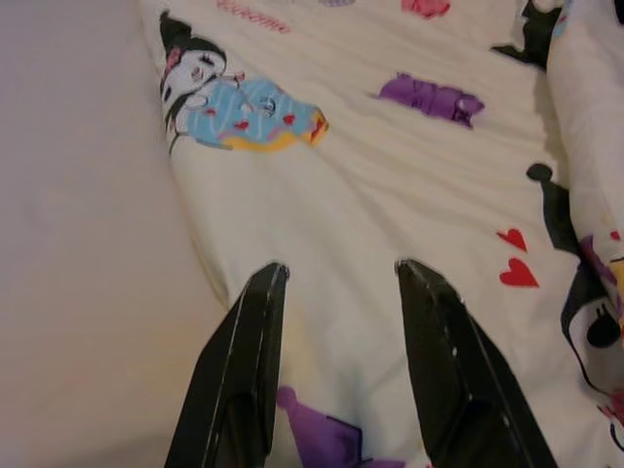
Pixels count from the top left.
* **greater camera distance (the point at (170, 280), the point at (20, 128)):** the point at (20, 128)
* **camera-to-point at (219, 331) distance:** 80 mm
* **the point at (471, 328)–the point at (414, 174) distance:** 273 mm
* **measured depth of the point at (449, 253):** 280 mm
